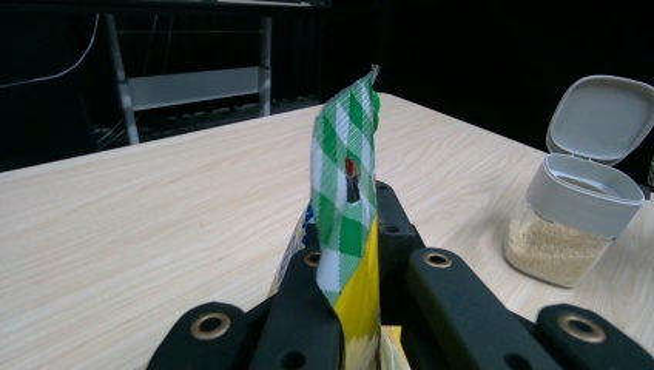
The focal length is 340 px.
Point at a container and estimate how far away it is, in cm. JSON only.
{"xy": [585, 199], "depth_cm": 27.1}
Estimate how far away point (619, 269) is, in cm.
35.3
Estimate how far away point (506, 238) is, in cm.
35.2
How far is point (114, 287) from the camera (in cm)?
26.3
